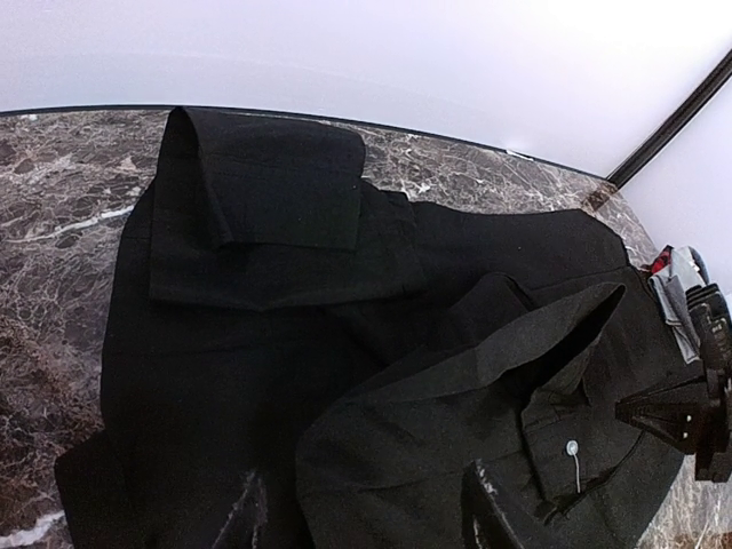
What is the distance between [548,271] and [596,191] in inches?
14.72

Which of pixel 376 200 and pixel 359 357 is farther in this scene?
pixel 376 200

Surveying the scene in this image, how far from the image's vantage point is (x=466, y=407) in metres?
0.24

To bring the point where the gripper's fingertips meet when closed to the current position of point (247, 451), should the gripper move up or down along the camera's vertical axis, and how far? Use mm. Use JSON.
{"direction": "down", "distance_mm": 31}

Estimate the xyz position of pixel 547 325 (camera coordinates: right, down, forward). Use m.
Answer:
(0.106, 0.027, 0.199)

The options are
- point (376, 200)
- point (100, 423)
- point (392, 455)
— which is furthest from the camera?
point (376, 200)

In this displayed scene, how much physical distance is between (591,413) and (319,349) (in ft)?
0.82

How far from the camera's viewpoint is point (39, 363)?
160 mm

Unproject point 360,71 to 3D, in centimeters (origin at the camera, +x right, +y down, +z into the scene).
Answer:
(0.5, -21.4, 37.4)

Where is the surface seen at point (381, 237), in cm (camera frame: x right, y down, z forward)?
(1.7, -2.6, 26.2)

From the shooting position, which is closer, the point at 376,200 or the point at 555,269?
the point at 376,200

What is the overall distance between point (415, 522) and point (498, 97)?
0.49m

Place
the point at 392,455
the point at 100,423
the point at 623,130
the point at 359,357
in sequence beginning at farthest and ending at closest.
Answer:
the point at 623,130 > the point at 359,357 > the point at 392,455 > the point at 100,423

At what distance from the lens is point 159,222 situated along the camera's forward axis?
217 mm

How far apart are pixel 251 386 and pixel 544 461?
0.685ft

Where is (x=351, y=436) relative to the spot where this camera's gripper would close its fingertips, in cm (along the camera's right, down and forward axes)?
(-0.5, 3.1, 10.4)

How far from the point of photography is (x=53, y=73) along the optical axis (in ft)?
0.81

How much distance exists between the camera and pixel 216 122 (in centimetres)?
21.3

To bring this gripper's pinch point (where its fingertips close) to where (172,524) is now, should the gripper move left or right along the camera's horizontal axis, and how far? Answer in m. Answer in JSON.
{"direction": "left", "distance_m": 0.085}

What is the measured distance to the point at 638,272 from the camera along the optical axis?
1.504ft

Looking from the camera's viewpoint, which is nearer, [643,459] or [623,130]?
[643,459]

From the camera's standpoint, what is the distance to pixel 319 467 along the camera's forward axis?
0.593 feet

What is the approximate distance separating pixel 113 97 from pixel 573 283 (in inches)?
19.62

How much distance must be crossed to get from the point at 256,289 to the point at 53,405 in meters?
0.14

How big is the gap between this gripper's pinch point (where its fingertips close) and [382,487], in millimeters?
111

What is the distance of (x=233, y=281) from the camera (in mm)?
220

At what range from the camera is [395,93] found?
16.23 inches
